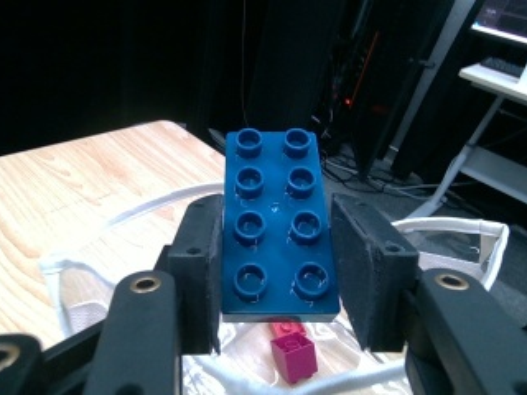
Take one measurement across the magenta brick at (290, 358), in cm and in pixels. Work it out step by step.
True size ~ 3.7 cm
Edges: (277, 363), (314, 351)
Size in the image = sqrt((314 - 277)**2 + (363 - 351)**2) = 39 px
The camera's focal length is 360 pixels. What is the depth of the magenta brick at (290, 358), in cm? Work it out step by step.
Depth = focal length * true size / size in the image = 360 * 3.7 / 39 = 34.2 cm
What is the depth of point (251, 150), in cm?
13.3
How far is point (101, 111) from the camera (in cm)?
146.2
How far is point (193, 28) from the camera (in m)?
1.546
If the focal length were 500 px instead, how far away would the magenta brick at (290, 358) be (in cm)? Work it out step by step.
Depth = focal length * true size / size in the image = 500 * 3.7 / 39 = 47.4 cm
